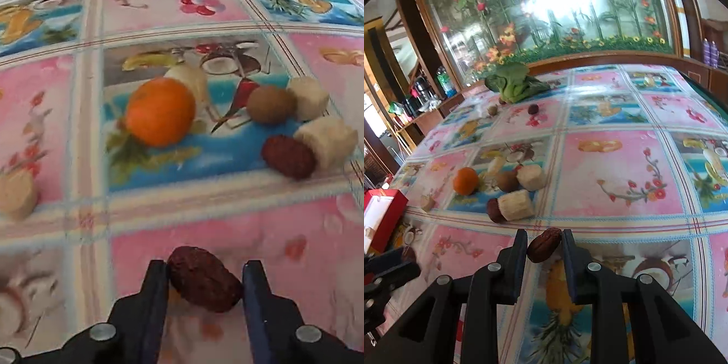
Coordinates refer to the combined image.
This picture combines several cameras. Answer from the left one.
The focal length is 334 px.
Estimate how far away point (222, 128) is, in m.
0.175
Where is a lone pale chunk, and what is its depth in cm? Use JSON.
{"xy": [18, 195], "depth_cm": 13.5}
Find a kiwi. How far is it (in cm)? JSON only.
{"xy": [270, 105], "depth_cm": 16.6}
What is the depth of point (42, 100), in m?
0.184
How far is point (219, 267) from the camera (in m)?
0.112
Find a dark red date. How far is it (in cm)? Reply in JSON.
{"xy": [207, 288], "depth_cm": 10.9}
